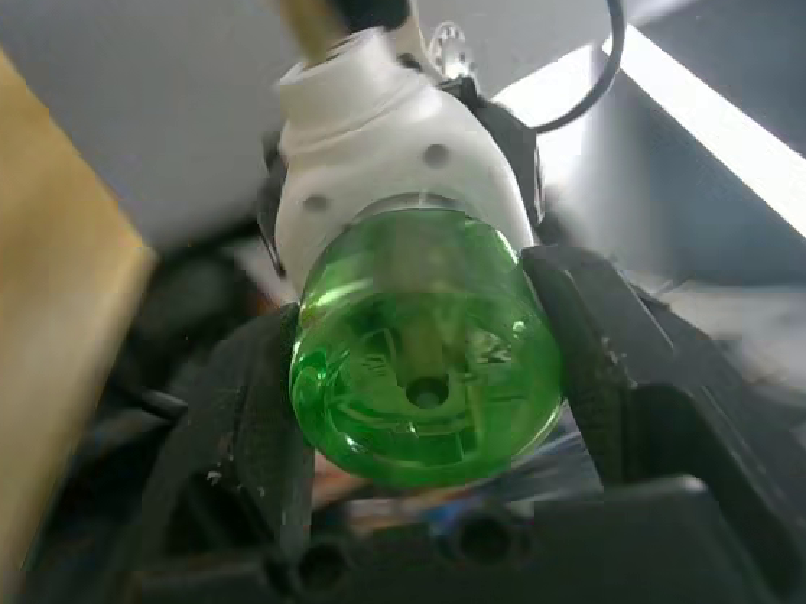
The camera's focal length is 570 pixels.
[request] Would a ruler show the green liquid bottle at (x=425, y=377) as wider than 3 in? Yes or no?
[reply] No.
